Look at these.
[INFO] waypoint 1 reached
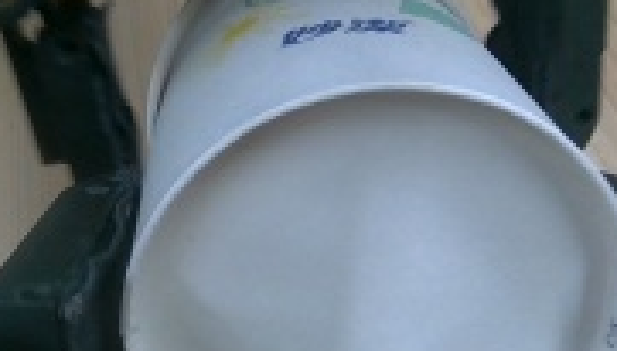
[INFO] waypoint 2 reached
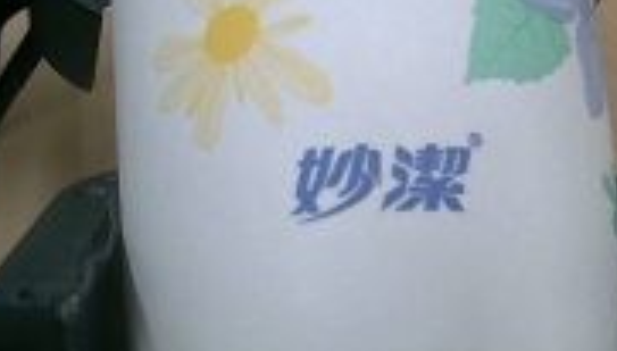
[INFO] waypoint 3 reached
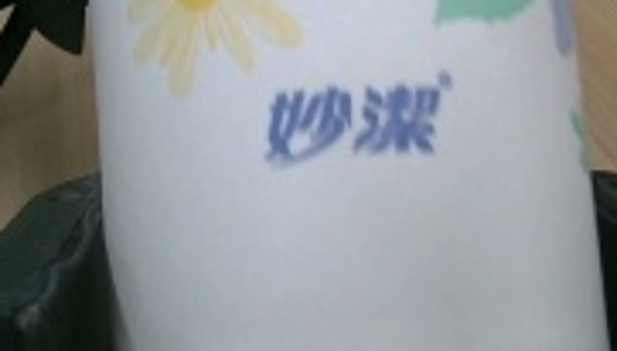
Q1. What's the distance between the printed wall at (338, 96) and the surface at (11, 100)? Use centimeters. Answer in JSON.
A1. {"estimate_cm": 34.1}

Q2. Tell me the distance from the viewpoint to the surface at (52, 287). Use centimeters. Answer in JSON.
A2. {"estimate_cm": 7.1}

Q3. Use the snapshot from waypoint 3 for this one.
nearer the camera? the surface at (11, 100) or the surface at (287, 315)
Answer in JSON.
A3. {"estimate": "surface at (287, 315)"}

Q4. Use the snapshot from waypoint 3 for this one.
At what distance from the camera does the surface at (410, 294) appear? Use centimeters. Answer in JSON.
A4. {"estimate_cm": 6.8}

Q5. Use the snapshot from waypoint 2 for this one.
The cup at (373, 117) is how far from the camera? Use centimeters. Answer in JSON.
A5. {"estimate_cm": 7.1}

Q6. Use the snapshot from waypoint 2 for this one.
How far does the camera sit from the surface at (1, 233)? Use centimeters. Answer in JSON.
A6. {"estimate_cm": 30.4}

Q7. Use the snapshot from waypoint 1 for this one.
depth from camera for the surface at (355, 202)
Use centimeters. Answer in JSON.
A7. {"estimate_cm": 7.3}

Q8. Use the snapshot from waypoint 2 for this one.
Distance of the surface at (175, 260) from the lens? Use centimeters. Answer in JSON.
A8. {"estimate_cm": 7.5}

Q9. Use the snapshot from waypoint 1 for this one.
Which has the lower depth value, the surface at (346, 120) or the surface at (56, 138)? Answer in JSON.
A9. {"estimate": "surface at (346, 120)"}

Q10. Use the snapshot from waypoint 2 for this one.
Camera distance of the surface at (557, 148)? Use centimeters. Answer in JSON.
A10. {"estimate_cm": 7.5}

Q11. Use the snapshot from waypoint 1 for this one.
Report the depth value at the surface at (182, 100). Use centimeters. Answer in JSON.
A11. {"estimate_cm": 8.6}

